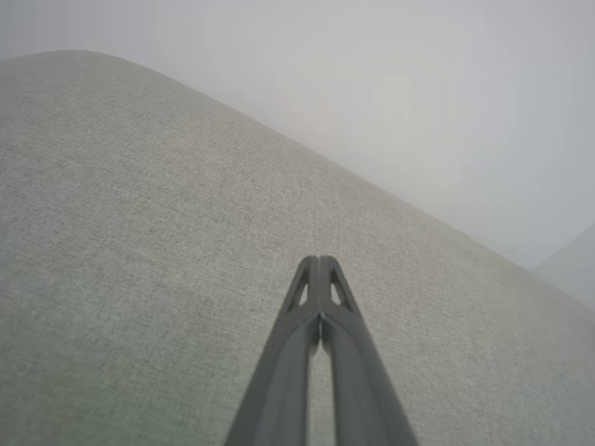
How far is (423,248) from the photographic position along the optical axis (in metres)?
0.334

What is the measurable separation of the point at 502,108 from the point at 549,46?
0.116 meters

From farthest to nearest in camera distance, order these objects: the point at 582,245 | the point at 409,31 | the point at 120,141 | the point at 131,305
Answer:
the point at 582,245 > the point at 409,31 > the point at 120,141 > the point at 131,305

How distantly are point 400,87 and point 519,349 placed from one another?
0.446 metres

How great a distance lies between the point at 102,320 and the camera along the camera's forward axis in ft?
0.533

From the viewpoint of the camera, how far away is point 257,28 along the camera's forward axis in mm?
504

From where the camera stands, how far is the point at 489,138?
56.1 cm

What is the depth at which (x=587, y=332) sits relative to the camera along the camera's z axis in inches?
14.79

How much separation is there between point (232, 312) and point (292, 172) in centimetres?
18.9

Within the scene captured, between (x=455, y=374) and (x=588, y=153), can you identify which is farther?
(x=588, y=153)

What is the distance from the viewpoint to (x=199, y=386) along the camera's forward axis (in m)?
0.161

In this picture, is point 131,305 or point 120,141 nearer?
point 131,305

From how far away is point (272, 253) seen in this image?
23.8 cm

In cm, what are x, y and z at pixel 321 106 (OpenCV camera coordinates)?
(4.5, -21.9, 56.7)

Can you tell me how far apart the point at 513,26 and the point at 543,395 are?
520 mm

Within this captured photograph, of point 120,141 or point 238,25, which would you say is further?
point 238,25

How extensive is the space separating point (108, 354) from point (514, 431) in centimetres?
27.9

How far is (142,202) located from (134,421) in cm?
13.7

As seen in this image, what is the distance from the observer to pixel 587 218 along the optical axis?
64.1 cm

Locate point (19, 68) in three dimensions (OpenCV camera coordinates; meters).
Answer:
(-0.265, -0.148, 0.293)

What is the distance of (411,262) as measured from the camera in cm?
30.5

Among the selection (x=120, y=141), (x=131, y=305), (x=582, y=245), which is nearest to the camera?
(x=131, y=305)

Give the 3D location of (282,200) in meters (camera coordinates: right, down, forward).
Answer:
(-0.015, -0.021, 0.291)
